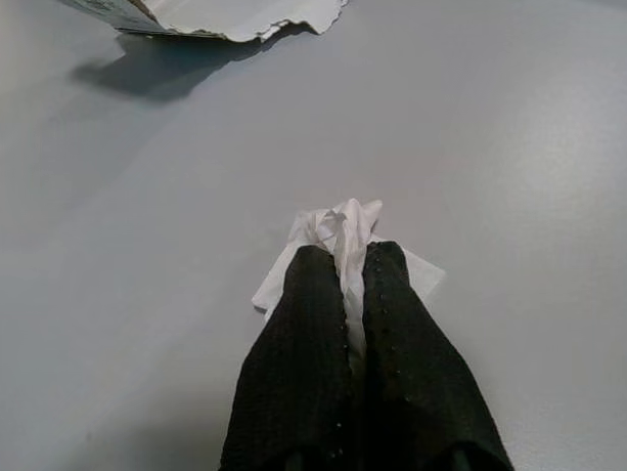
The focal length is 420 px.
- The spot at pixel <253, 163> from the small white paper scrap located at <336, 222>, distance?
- About 4.0 cm, straight-line.
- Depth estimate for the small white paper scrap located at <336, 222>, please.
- 11.3 cm.
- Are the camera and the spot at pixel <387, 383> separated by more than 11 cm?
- No.
